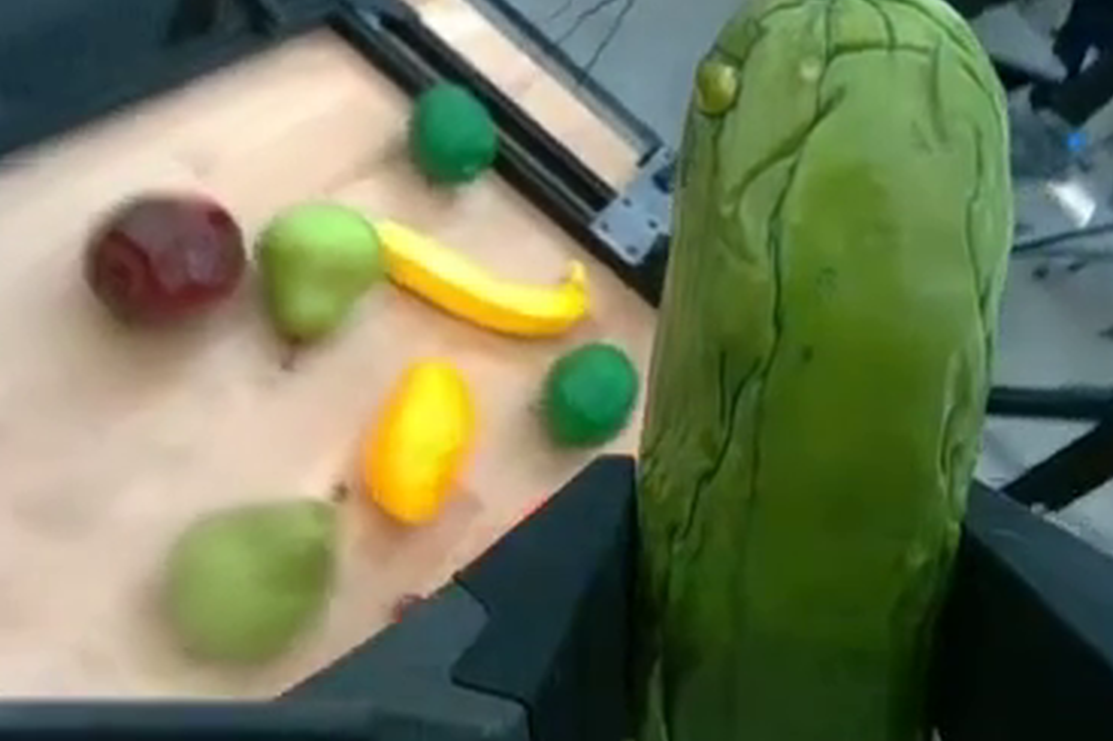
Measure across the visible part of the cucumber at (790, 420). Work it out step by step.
Physical size ≈ 2.8 cm
Edges: (646, 402), (979, 444)
Apparent size = √((979 - 646)² + (444 - 402)²) = 336 px
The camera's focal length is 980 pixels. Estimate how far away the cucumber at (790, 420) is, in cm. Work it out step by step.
Distance = focal length · physical size / apparent size = 980 · 2.8 / 336 = 8.2 cm
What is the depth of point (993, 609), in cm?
7.8
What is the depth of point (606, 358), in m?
0.698
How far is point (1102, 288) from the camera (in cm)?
412.4
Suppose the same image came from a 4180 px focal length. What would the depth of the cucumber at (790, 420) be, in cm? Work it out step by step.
Distance = focal length · physical size / apparent size = 4180 · 2.8 / 336 = 34.8 cm
